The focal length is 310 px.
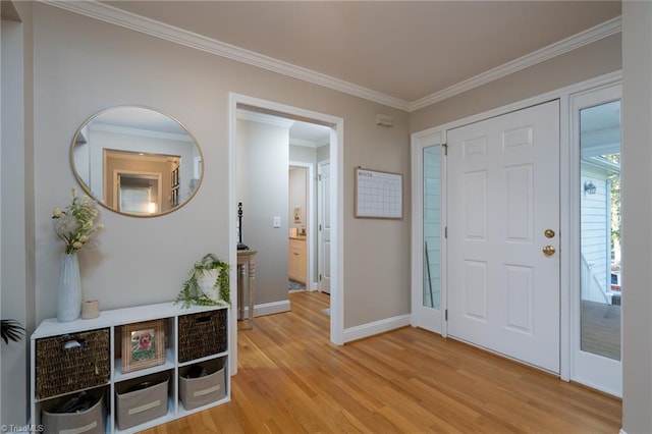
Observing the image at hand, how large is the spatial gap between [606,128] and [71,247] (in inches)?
136

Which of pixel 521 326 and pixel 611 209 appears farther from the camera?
pixel 521 326

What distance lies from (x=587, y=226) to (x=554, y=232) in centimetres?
20

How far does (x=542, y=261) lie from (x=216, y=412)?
257 cm

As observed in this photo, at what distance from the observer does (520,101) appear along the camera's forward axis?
2.57 m

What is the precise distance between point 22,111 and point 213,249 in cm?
126

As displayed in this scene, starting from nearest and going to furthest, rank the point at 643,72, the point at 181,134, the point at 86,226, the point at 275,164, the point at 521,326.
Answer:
the point at 643,72 < the point at 86,226 < the point at 181,134 < the point at 521,326 < the point at 275,164

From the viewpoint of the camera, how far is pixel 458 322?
3.04 metres

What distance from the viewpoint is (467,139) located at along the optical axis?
2959 millimetres

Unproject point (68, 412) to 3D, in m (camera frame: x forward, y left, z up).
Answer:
(1.67, 1.37, -1.04)

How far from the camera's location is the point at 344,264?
3.00 metres

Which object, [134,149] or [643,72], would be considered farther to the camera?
[134,149]

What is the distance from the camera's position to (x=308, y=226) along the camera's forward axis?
5426 mm

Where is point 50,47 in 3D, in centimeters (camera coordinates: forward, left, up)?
(180, 158, 97)

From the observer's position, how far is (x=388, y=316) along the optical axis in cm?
333

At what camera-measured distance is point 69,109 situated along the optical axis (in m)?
1.84

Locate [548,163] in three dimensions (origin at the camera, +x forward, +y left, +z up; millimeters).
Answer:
(2402, -1707, 410)

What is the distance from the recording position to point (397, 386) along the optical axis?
2.22 meters

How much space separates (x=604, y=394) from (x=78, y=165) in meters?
3.66

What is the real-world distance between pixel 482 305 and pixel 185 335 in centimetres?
246

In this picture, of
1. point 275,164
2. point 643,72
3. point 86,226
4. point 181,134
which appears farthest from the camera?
point 275,164

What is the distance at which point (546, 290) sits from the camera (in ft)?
7.95

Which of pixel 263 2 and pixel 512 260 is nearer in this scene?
pixel 263 2
